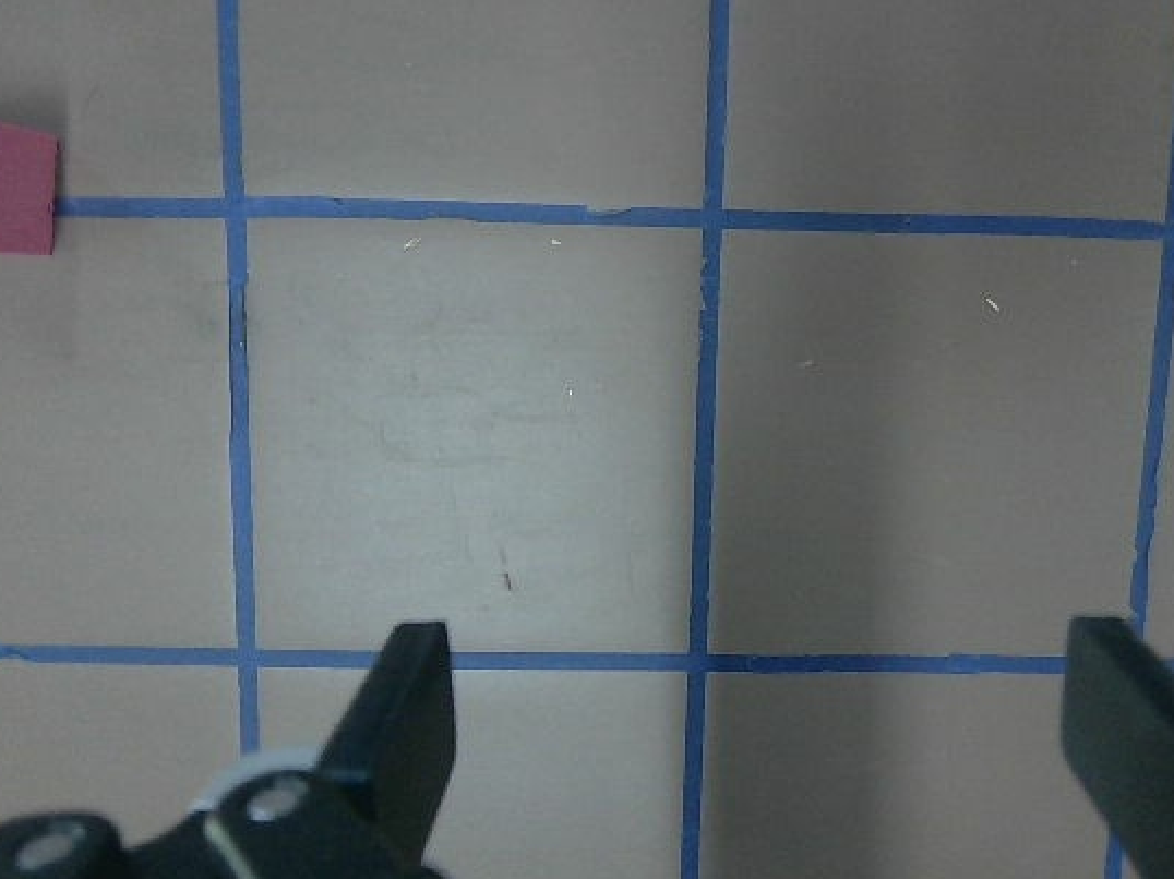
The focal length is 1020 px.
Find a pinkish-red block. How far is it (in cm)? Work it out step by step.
Position in the image: (7, 155)
Opposite edges: (9, 251), (13, 126)
Size in the image = sqrt((13 - 9)^2 + (251 - 126)^2) = 125 px
Physical size ≈ 5.7 cm
Depth = focal length * physical size / size in the image = 1020 * 5.7 / 125 = 46.5 cm
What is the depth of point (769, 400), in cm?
53.4
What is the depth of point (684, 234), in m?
0.520
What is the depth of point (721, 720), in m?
0.556
